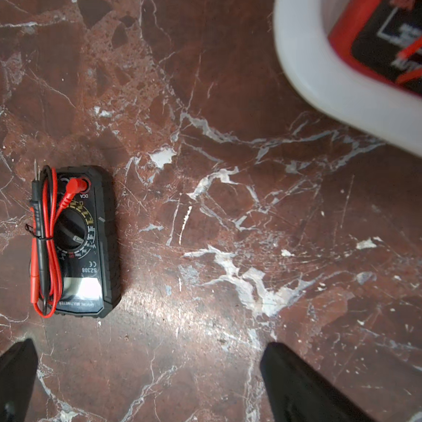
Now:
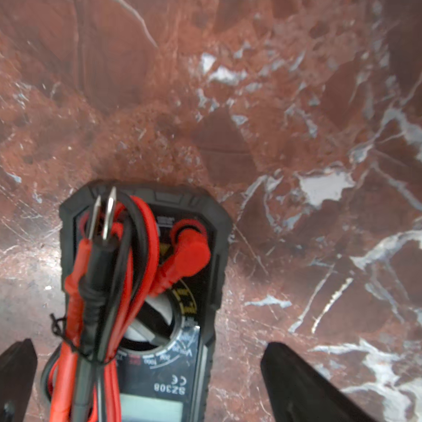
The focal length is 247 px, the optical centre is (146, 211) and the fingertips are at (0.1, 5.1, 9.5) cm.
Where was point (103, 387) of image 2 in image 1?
[47, 252]
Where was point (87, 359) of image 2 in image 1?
[39, 239]
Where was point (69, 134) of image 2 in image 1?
[44, 153]
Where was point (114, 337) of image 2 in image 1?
[47, 225]
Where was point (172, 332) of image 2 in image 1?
[84, 235]
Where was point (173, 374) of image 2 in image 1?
[89, 260]
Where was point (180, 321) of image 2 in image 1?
[87, 229]
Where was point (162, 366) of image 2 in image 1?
[84, 256]
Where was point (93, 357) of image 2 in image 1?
[41, 238]
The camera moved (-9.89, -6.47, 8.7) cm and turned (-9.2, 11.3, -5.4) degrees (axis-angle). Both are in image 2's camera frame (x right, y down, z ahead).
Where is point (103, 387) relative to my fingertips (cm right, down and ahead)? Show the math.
Match in image 1: (47, 252)
Lens distortion: small
Corrected for the turn = (47, 252) rotated by (9.2, -11.3, 5.4) degrees = (-16, 201)
Disparity in y = 201 - 387 = -186 px
Pixels from centre = 201 - 211 = -10 px
Depth = (focal length * move down - pixels from centre * move ahead) / disparity = (247 * (-6.47) - (-10) * 8.7) / (-186) = (-1598.09 - (-87)) / (-186) = -1511.09 / (-186) = 8.1 cm
Right of the camera: about -1.4 cm
Down from the camera: about 5.4 cm
Offset = (right, down, depth) - fingertips = (-1.4, 5.4, 8.1) - (0.1, 5.1, 9.5) = (-1.5, 0.3, -1.4) cm
Would the fingertips close on that exact spot? yes
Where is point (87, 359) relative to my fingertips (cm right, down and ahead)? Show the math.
Match in image 1: (39, 239)
Lens distortion: small
Corrected for the turn = (39, 239) rotated by (9.2, -11.3, 5.4) degrees = (-25, 186)
Disparity in y = 186 - 359 = -173 px
Pixels from centre = 186 - 211 = -25 px
Depth = (focal length * move down - pixels from centre * move ahead) / disparity = (247 * (-6.47) - (-25) * 8.7) / (-173) = (-1598.09 - (-217.5)) / (-173) = -1380.59 / (-173) = 8.0 cm
Right of the camera: about -1.9 cm
Down from the camera: about 4.5 cm
Offset = (right, down, depth) - fingertips = (-1.9, 4.5, 8.0) - (0.1, 5.1, 9.5) = (-2.0, -0.6, -1.5) cm
Would the fingertips close on that exact spot? maybe
